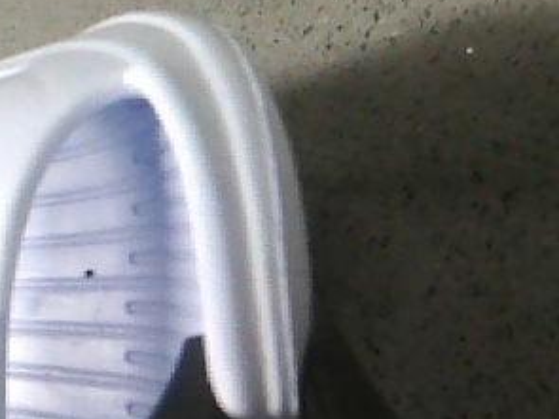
Question: What's the depth of the point at <31, 103> in this frame?
Answer: 13.6 centimetres

Question: Is the point at <546, 137> nearer to the point the photo was taken from than the point at <389, 40>?
Answer: Yes

Question: How much distance lies between the point at <196, 6> and the point at <321, 205>, point to point?
Answer: 11.8 centimetres

